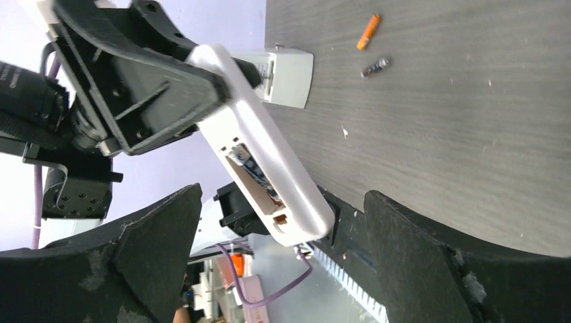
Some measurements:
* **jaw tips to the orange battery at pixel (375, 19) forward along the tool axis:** 26.3 cm.
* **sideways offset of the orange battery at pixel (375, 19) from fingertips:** Right by 10.6 cm.
